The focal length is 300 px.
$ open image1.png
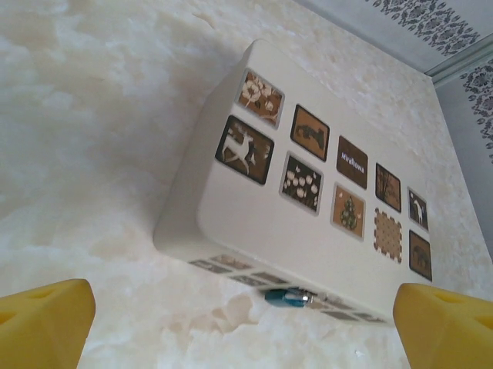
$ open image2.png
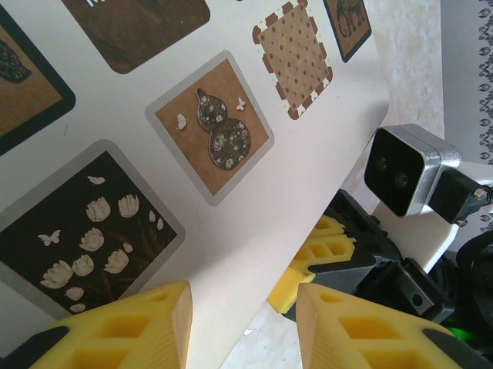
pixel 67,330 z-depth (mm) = 63
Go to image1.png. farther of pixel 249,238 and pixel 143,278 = pixel 143,278
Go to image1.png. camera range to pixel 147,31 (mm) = 291
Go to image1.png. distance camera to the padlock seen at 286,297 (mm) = 244
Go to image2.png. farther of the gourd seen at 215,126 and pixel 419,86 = pixel 419,86
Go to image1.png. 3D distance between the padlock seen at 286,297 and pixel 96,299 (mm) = 141
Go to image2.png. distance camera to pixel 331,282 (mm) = 157
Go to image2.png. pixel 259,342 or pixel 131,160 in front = pixel 131,160
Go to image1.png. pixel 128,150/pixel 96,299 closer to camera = pixel 96,299
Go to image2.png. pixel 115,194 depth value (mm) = 81
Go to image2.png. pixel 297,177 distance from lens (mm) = 130
